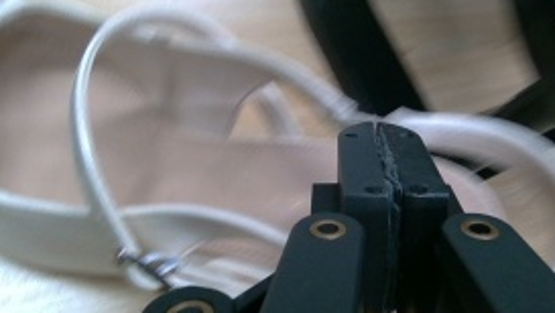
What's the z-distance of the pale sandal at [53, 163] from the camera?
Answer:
Depth: 17.1cm.
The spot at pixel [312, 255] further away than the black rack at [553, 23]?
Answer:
No.
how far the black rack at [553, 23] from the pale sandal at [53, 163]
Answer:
Close to 17.1cm.
